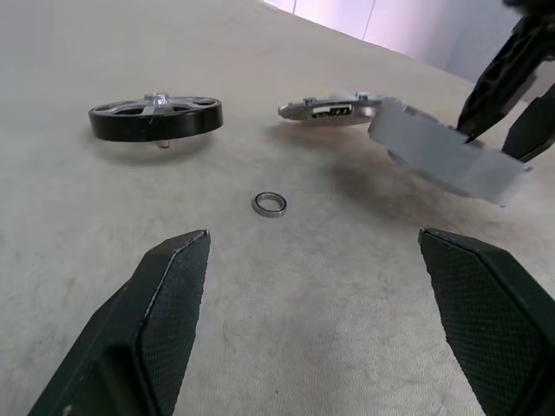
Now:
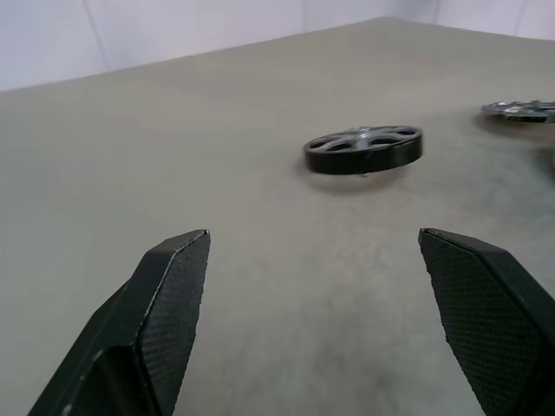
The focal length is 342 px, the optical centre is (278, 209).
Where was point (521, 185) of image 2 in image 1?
[315, 164]
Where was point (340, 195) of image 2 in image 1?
[128, 166]
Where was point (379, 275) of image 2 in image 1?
hidden
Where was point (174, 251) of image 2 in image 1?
on the gripper
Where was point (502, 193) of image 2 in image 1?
[296, 172]
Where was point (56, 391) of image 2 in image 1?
on the gripper
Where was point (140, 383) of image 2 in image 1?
on the gripper
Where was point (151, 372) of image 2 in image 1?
on the gripper
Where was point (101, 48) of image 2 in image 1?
out of view
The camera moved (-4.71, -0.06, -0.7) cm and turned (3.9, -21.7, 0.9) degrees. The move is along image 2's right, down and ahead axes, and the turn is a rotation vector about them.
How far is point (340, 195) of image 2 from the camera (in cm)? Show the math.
Match in image 1: (128, 166)
Lens distortion: small
With the camera's turn undone = (128, 166) rotated by (-3.9, 21.7, -0.9) degrees = (266, 194)
Parallax in x = 266 - 340 = -74 px
Pixels from centre = 266 - 278 = -12 px
Depth = (focal length * move right - pixels from centre * move ahead) / parallax = (342 * (-4.71) - (-12) * (-0.7)) / (-74) = (-1610.82 - 8.4) / (-74) = -1619.22 / (-74) = 21.9 cm
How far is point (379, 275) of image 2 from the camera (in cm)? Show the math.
Match in image 1: hidden, so can't triangulate
Depth by eye: about 15.9 cm
